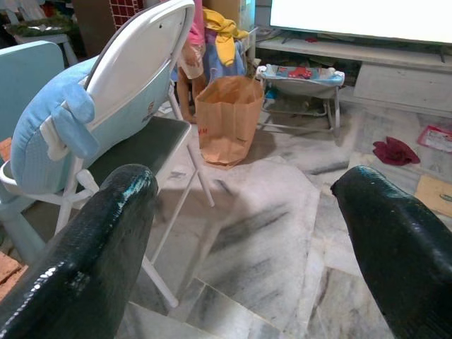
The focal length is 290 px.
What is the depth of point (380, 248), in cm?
7.5
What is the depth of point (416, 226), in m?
0.065
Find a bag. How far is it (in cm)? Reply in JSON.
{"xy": [227, 116], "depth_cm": 119.2}
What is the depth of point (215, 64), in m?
1.451
